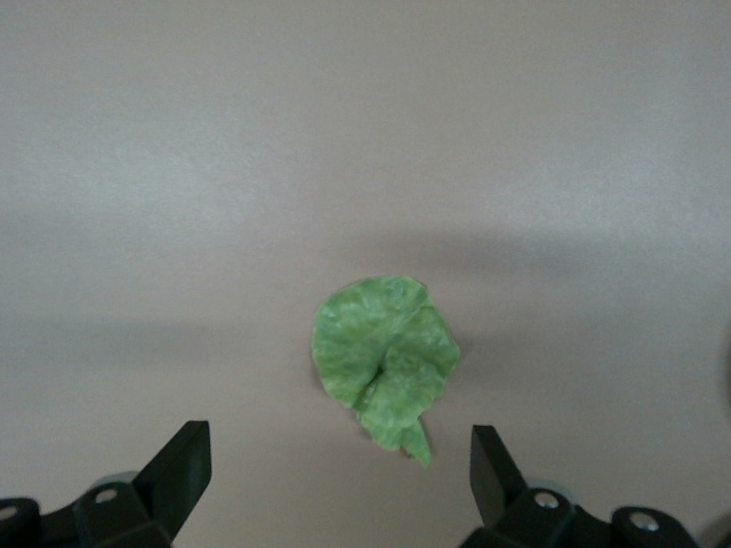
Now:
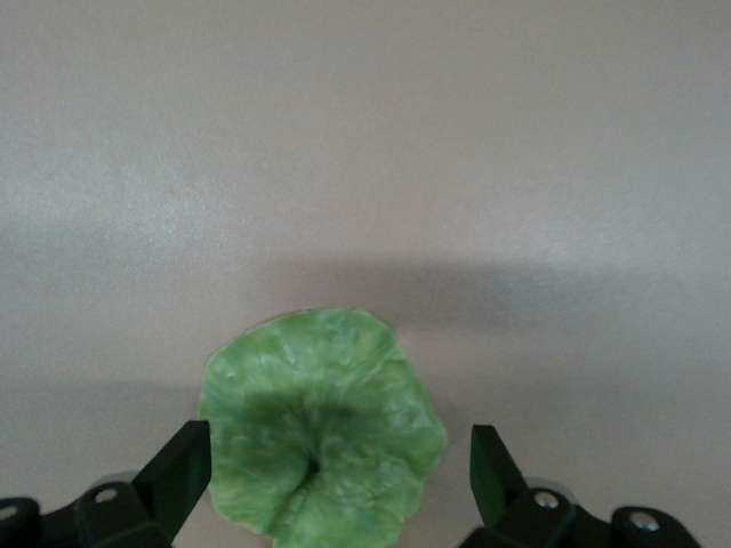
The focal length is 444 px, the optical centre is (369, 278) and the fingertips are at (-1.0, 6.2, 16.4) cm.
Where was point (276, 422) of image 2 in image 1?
[358, 343]
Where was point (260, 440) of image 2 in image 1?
[350, 353]
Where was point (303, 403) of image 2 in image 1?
[374, 332]
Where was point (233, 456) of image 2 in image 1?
[334, 363]
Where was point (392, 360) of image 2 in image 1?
[425, 306]
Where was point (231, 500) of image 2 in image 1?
[335, 386]
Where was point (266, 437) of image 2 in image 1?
[353, 352]
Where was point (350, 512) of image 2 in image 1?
[403, 392]
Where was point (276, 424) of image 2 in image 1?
[358, 344]
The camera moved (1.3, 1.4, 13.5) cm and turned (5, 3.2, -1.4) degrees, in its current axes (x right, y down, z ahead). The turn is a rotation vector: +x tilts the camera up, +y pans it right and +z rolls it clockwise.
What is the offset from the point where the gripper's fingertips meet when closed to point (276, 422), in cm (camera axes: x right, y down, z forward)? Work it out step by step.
Match in image 1: (358, 343)
Lens distortion: small
Without the rotation = (358, 343) rotated by (-5, -3.2, 1.4) degrees = (331, 383)
Disparity in x = 331 − 276 = 55 px
Pixels from centre = 331 − 369 = -38 px
Depth = (focal length × move right − pixels from centre × move ahead) / disparity = (444 × 1.3 − (-38) × 13.5) / 55 = (577.2 − (-513)) / 55 = 1090.2 / 55 = 19.8 cm
Right of the camera = (x − centre x) × depth / focal length = (276 − 369) × 19.8 / 444 = -4.1 cm
Down from the camera = (y − centre y) × depth / focal length = (422 − 278) × 19.8 / 444 = 6.4 cm
Offset = (right, down, depth) − fingertips = (-4.1, 6.4, 19.8) − (-1.0, 6.2, 16.4) = (-3.1, 0.2, 3.4) cm
Would the fingertips close on that exact spot? no
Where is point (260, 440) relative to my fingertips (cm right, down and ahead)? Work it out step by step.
Match in image 1: (350, 353)
Lens distortion: small
Without the rotation = (350, 353) rotated by (-5, -3.2, 1.4) degrees = (322, 393)
Disparity in x = 322 − 260 = 62 px
Pixels from centre = 322 − 369 = -47 px
Depth = (focal length × move right − pixels from centre × move ahead) / disparity = (444 × 1.3 − (-47) × 13.5) / 62 = (577.2 − (-634.5)) / 62 = 1211.7 / 62 = 19.5 cm
Right of the camera = (x − centre x) × depth / focal length = (260 − 369) × 19.5 / 444 = -4.8 cm
Down from the camera = (y − centre y) × depth / focal length = (440 − 278) × 19.5 / 444 = 7.1 cm
Offset = (right, down, depth) − fingertips = (-4.8, 7.1, 19.5) − (-1.0, 6.2, 16.4) = (-3.8, 0.9, 3.1) cm
Would the fingertips close on that exact spot? no
